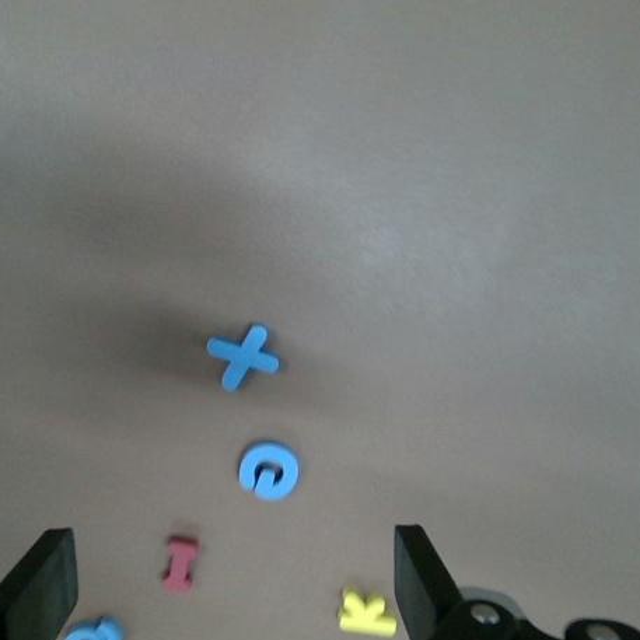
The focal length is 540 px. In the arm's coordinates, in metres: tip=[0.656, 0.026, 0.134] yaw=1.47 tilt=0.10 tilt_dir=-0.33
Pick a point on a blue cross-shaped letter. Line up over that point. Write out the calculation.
Blue cross-shaped letter: at (245, 356)
Where the gripper would land: (254, 398)
Gap right in the image ~ -0.004 m
Gap up in the image ~ 0.026 m
Image right, in the arm's axes = (cos(yaw), sin(yaw)) = (cos(1.47), sin(1.47)) = (0.101, 0.995)
Image up, in the arm's axes = (-sin(yaw), cos(yaw)) = (-0.995, 0.101)
Move = gap right * image right + gap up * image up = -0.004 * (0.101, 0.995) + 0.026 * (-0.995, 0.101) = (-0.026, -0.001) m
Target = tip + move = (0.656, 0.026) + (-0.026, -0.001) = (0.630, 0.025) m
Length of the move = sqrt((-0.026)**2 + (-0.001)**2) = 0.026 m
Lined up before moving (within 0.02 m)? 0.026 >= 0.02, so no
